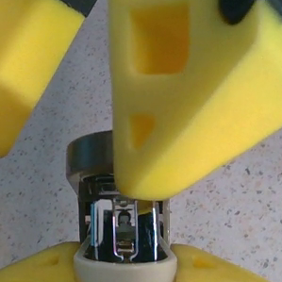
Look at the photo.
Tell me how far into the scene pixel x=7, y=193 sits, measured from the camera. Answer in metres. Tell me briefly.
Roughly 0.305 meters from the viewpoint.

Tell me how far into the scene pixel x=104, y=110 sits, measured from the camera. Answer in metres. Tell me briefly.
Roughly 0.331 meters from the viewpoint.

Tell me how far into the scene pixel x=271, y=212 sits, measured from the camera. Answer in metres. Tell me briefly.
Roughly 0.266 meters from the viewpoint.

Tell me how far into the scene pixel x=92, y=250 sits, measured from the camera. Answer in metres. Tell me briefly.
Roughly 0.077 meters from the viewpoint.

